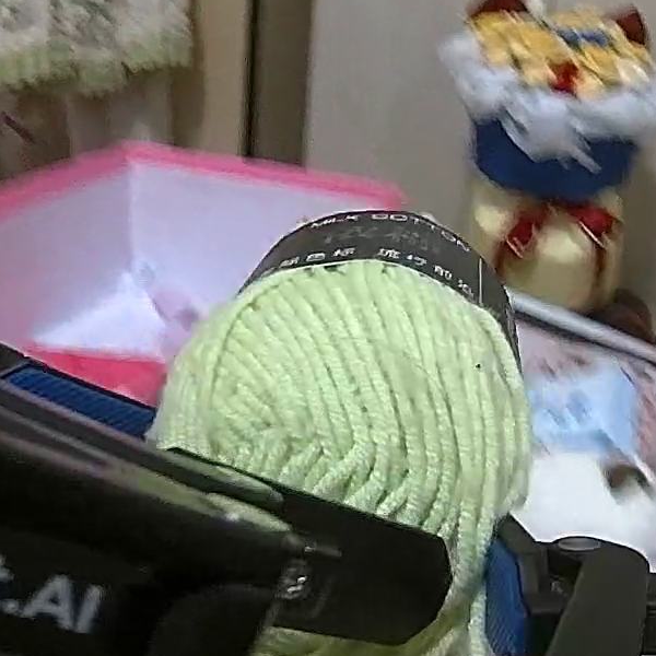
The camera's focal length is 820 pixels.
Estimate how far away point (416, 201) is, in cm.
121.1
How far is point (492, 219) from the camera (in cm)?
97.1
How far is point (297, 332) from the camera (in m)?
0.128
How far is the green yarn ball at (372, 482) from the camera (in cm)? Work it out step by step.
Actual span ≈ 5.8 cm
Edges: (153, 437), (507, 511)
Apparent span = sqrt((507 - 153)^2 + (511 - 437)^2) = 362 px
Distance = focal length * actual span / apparent span = 820 * 5.8 / 362 = 13.1 cm
